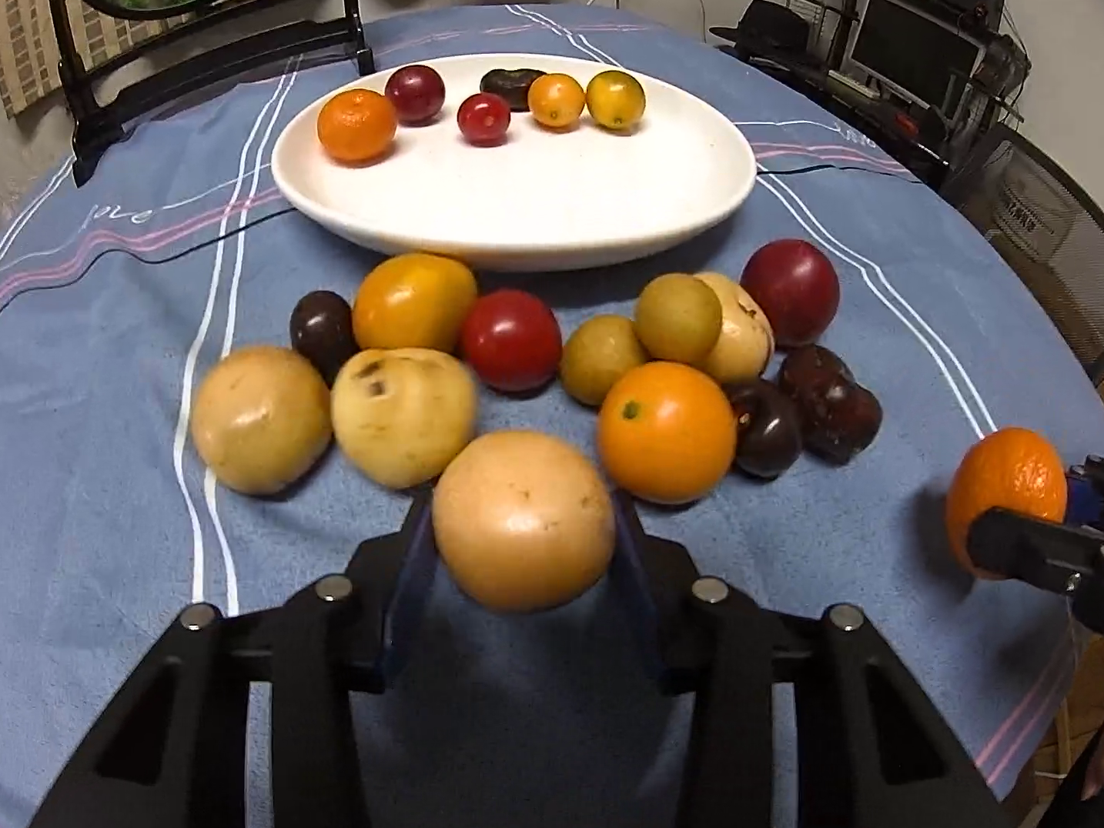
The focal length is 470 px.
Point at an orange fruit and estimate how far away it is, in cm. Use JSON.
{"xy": [667, 433], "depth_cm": 10.7}
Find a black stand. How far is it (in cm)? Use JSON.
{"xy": [197, 75], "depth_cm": 34.9}
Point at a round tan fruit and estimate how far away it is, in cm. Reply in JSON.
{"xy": [261, 429], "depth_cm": 11.3}
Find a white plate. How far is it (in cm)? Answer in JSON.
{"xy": [543, 200], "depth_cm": 21.4}
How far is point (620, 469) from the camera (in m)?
0.115
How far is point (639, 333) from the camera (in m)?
0.130
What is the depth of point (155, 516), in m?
0.117
